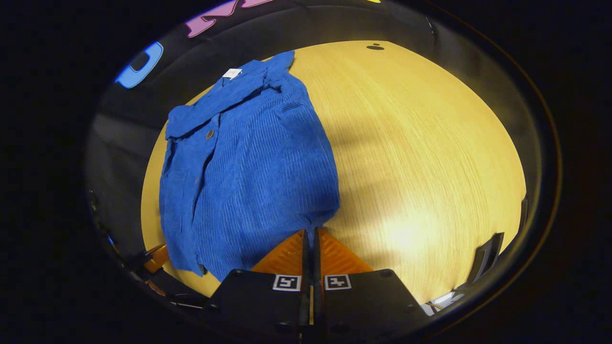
- true distance the point at 333,120 to the point at 202,243 (millimeters): 256
- the point at 202,243 depth (millimeters): 151
- proximity winner the point at 333,120 vs the point at 267,79: point at 333,120
